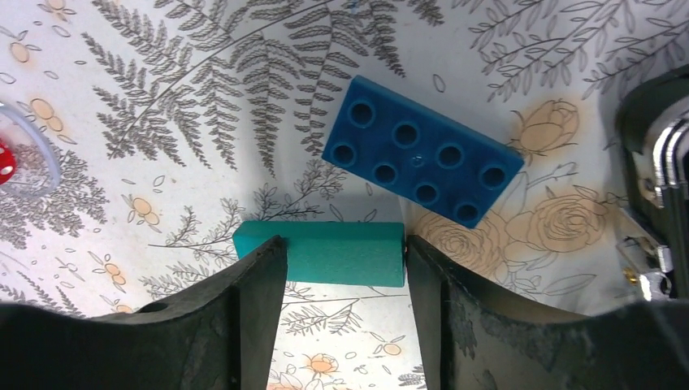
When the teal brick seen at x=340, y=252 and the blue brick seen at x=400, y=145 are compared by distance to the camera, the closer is the blue brick.
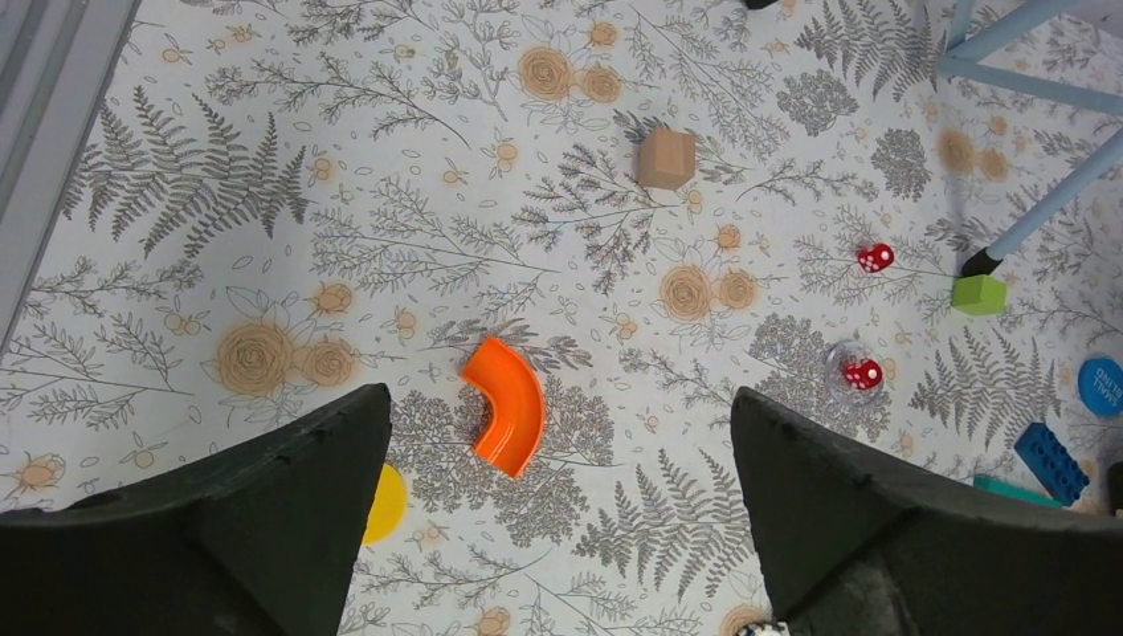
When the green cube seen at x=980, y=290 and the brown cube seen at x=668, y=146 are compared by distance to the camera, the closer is the brown cube.
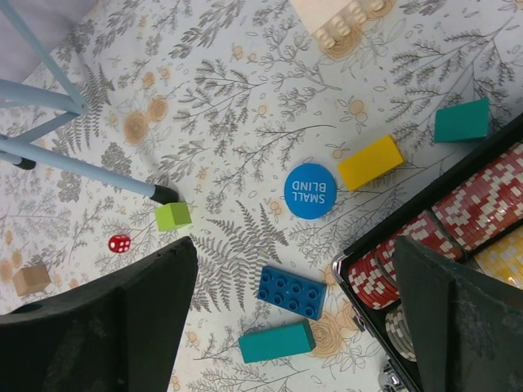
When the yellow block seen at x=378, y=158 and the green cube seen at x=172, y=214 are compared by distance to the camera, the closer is the yellow block.
